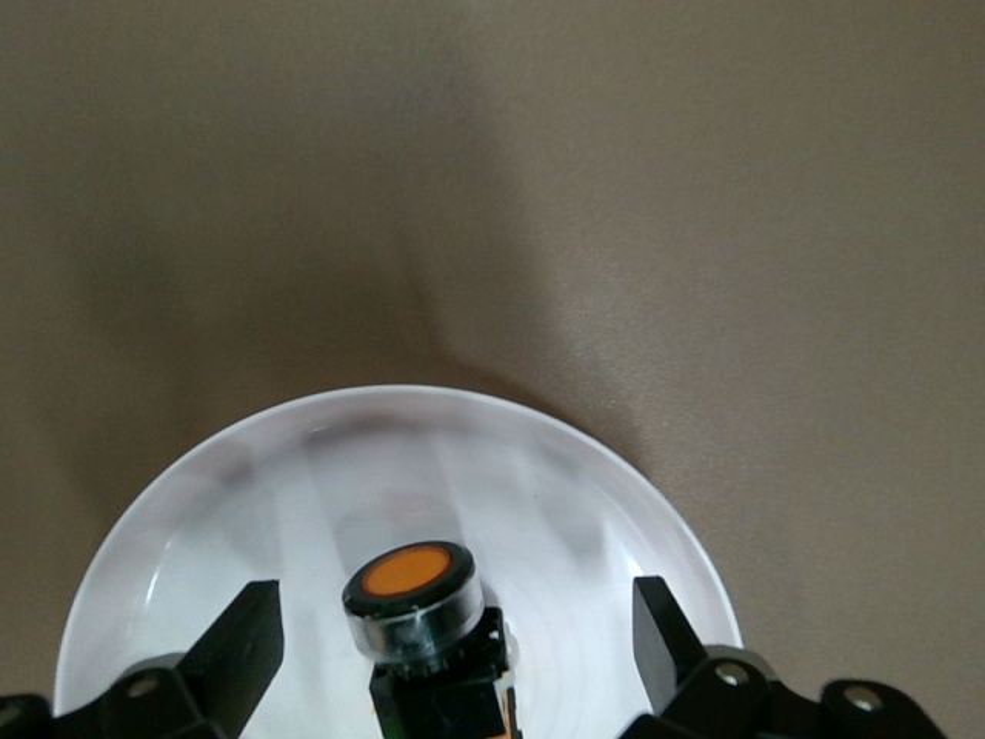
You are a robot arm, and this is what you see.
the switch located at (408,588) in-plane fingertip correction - Left 11 mm, up 9 mm
